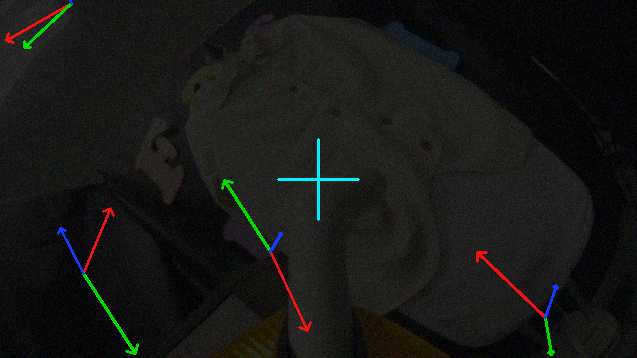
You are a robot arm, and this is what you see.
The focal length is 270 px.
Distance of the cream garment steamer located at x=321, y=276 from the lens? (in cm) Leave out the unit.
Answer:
11.8
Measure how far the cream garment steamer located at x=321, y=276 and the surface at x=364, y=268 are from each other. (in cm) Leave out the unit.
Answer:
23.3
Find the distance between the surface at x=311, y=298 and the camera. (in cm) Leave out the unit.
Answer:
11.0
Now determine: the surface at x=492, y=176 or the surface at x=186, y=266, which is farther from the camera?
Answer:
surface at x=186, y=266
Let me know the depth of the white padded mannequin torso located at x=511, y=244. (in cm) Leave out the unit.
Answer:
26.8
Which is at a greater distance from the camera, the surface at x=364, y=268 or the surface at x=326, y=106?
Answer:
surface at x=326, y=106
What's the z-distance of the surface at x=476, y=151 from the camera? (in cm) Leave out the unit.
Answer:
32.2
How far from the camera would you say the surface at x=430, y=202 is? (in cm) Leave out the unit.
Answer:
32.3
